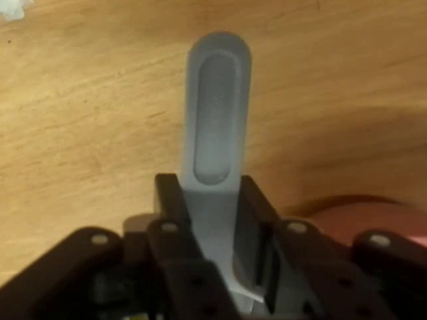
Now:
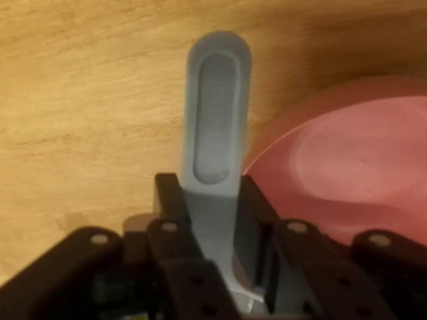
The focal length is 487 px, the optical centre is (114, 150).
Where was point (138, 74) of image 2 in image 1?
hidden
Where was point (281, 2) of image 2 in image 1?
[277, 150]
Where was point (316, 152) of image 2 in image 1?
hidden
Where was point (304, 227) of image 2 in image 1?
on the gripper
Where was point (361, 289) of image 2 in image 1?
on the gripper
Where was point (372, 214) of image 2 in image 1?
hidden
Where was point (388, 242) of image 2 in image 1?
on the gripper
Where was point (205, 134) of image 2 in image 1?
moved
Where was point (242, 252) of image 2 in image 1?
on the gripper
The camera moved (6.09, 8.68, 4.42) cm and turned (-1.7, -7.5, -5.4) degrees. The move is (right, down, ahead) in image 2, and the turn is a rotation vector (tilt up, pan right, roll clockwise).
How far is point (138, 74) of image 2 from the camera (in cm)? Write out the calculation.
Same point in image 1: hidden, so can't triangulate
Depth by eye ≈ 32.3 cm
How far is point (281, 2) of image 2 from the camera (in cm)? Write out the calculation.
Same point in image 1: (277, 150)
Lens distortion: small
With the camera's turn undone = (277, 150) rotated by (1.7, 7.5, 5.4) degrees = (351, 154)
Disparity in y = 154 - 2 = 152 px
Pixels from centre = 154 - 150 = 4 px
Depth = (focal length · move down - pixels from centre · move ahead) / disparity = (487 · 8.68 - 4 · 4.42) / 152 = (4227.16 - 17.68) / 152 = 4209.48 / 152 = 27.7 cm
